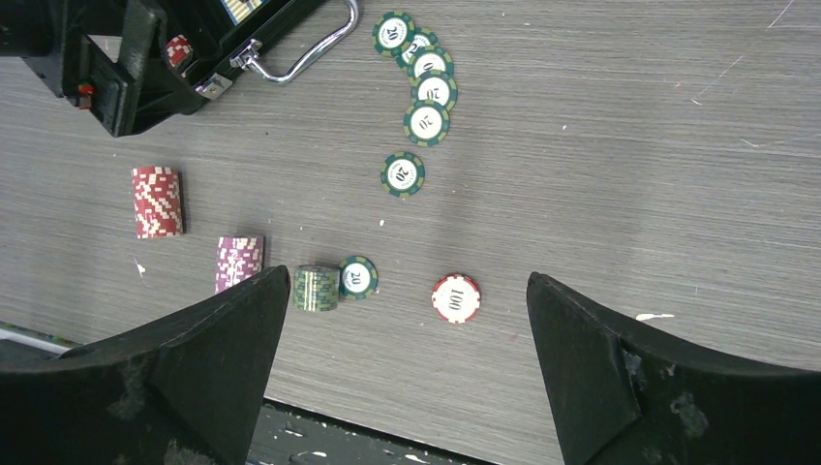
> Tell me the sideways distance I'd have to cover to line up with the red-and-white chip at column 457, row 297.
Approximately 40 millimetres to the right.
> How far to the left or right of where the gripper is pointing is the green chip at column 403, row 169?
6 millimetres to the left.
> Looking down the gripper's axis, how far ahead of the tips is the green chip at column 403, row 169?
197 millimetres forward.
> whats the distance gripper tips -> the red chip at column 155, row 179
It's 355 millimetres.
> Going 80 millimetres along the direction the fingers point: short of the red-and-white chip at column 457, row 297 still? Return a boolean.
True
